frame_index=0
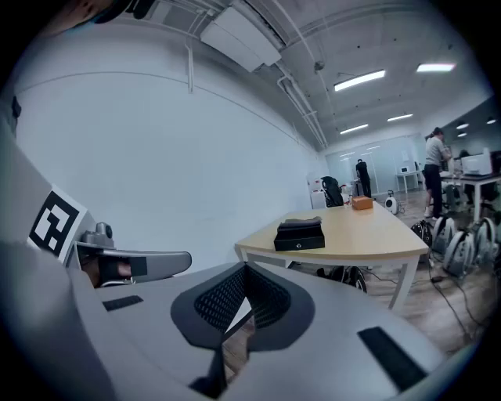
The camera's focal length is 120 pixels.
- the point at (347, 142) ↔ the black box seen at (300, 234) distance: 16.3 feet
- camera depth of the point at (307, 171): 8.3 feet
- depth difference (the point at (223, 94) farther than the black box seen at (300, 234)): 1.2 feet
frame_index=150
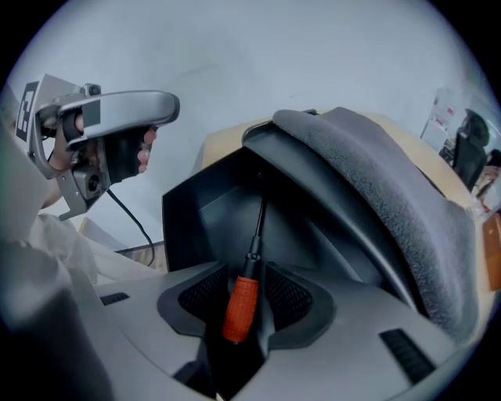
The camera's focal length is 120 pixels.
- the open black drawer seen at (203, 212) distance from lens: 0.5 feet
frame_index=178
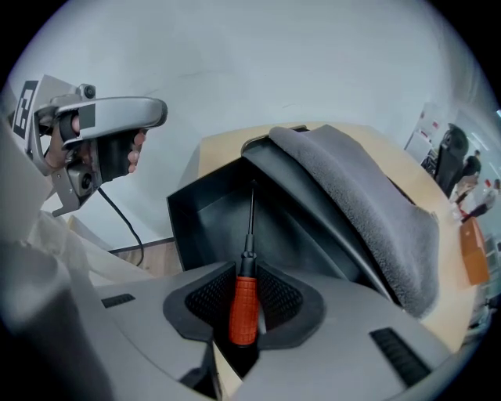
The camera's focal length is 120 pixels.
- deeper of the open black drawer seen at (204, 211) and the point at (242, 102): the point at (242, 102)
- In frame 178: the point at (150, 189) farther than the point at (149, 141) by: 0.5 feet
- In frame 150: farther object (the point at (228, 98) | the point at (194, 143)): the point at (194, 143)
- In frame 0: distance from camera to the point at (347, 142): 11.1 feet
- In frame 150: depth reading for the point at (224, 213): 0.5 feet
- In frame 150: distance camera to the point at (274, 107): 1.2 feet
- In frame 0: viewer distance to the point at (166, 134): 1.9 feet
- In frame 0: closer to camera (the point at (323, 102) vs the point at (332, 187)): the point at (332, 187)
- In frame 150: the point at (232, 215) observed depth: 0.5 feet
